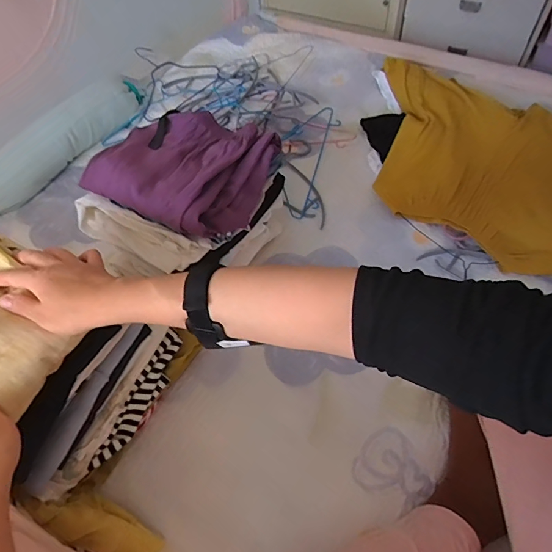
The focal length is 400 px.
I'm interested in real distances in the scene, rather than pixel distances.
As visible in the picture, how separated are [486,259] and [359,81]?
617 mm

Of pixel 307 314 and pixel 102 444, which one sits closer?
pixel 307 314

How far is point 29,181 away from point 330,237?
0.69 m

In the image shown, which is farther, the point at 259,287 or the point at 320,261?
the point at 320,261

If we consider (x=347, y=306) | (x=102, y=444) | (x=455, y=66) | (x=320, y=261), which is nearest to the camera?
(x=347, y=306)

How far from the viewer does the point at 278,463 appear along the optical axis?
0.61 meters

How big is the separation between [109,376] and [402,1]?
177.0 centimetres

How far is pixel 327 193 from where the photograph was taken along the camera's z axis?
0.86 metres

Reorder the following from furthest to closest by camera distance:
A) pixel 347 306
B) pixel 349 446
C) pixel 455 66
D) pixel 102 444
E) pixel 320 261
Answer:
pixel 455 66
pixel 320 261
pixel 349 446
pixel 102 444
pixel 347 306

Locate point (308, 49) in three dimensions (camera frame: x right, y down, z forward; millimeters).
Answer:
(88, -624, 1095)

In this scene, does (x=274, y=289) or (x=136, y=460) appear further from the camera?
(x=136, y=460)

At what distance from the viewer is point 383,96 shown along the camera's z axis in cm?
102.1

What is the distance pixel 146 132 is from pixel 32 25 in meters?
0.36

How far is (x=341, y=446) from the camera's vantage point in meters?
0.62

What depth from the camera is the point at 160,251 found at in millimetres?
610

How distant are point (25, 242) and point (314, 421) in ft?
2.23

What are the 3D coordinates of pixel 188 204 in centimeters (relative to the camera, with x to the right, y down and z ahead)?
(-12.1, -9.9, 55.2)

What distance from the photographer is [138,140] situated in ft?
2.17

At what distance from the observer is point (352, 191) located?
854 millimetres

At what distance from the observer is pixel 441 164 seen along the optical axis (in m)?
0.84

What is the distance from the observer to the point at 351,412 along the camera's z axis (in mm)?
625

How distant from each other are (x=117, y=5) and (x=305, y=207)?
3.533ft

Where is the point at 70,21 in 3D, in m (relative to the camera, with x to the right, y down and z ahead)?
(-0.435, -0.539, 0.841)
